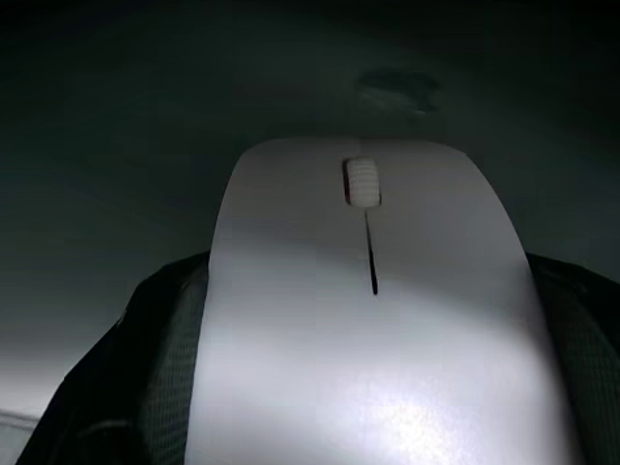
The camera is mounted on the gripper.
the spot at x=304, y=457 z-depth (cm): 7
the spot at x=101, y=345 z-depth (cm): 7
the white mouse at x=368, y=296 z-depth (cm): 8
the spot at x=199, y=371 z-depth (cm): 7
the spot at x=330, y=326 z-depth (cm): 8
